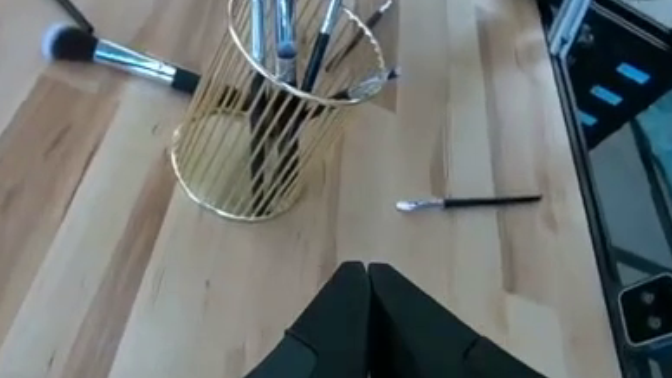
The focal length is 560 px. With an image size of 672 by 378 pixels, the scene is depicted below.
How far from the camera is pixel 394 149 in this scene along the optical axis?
40.0 cm

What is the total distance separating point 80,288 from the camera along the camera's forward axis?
250 millimetres

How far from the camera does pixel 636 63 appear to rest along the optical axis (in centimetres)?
71.5

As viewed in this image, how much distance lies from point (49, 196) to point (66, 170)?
0.058 feet

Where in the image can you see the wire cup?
(269, 113)

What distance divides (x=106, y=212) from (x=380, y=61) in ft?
0.505

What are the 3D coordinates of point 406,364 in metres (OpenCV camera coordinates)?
(0.009, 0.024, 0.076)

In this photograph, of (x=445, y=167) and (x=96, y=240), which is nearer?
(x=96, y=240)

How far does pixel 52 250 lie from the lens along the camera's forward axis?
25.3cm

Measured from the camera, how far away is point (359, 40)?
0.936ft

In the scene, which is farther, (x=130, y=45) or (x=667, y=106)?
(x=667, y=106)

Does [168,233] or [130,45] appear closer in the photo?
[168,233]

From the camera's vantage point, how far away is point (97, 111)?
0.305 meters

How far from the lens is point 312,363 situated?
0.215 feet

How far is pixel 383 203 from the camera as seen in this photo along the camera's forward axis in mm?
366

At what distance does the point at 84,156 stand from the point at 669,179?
2.694 m

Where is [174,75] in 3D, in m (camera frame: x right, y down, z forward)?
(-0.097, -0.068, 0.333)

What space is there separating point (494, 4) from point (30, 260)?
1.732 ft
